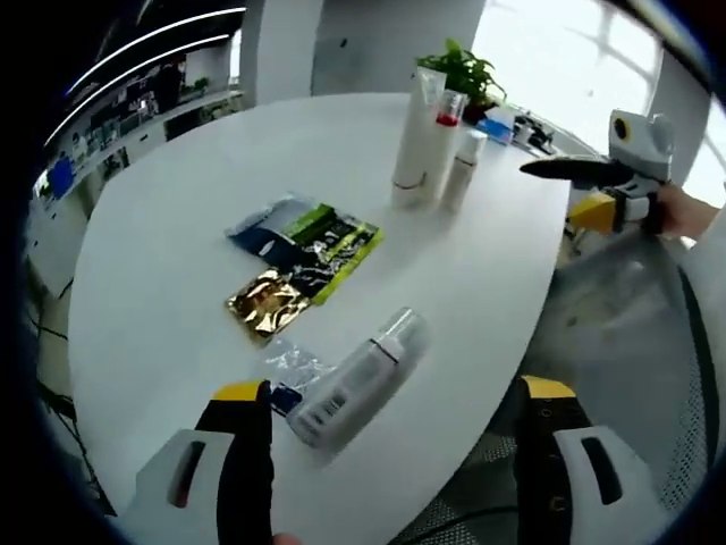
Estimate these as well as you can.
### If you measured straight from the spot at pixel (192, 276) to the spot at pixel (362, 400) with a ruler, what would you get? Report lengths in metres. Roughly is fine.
About 0.22 metres, straight-line.

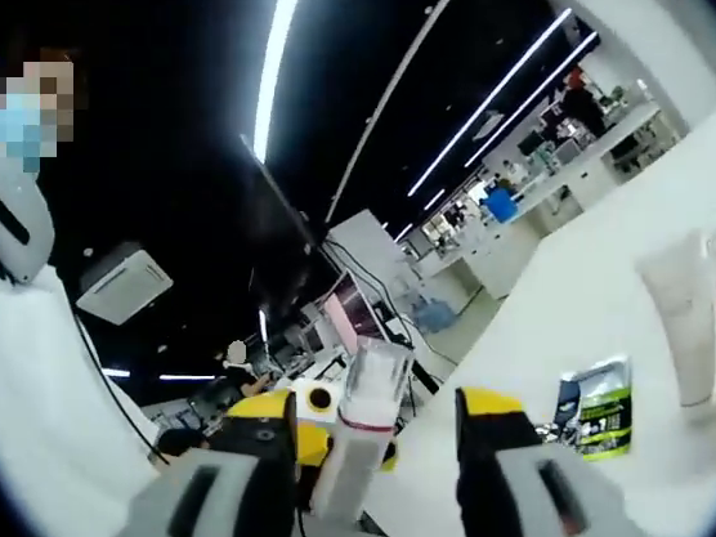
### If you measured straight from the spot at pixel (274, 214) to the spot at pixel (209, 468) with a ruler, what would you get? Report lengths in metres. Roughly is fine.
About 0.58 metres, straight-line.

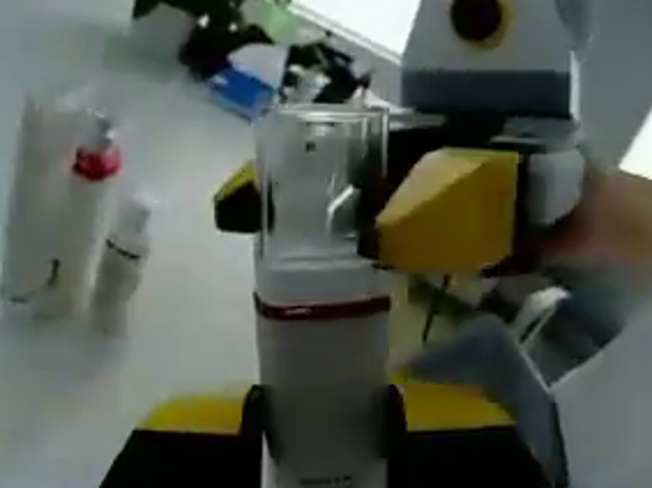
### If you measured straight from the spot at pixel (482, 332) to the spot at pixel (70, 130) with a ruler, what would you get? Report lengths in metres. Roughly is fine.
About 0.30 metres, straight-line.

